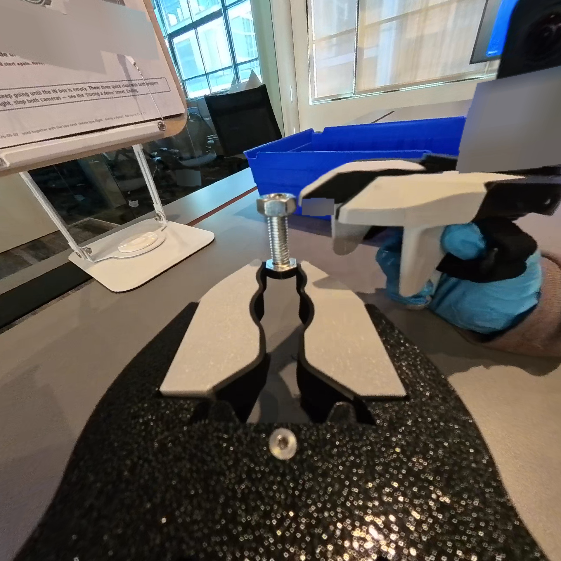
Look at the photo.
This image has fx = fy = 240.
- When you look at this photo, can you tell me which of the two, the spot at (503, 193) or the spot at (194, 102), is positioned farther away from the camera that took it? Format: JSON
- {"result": "spot at (194, 102)"}
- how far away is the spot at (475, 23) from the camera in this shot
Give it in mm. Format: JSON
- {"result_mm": 2592}
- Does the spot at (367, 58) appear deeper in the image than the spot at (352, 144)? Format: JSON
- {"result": true}
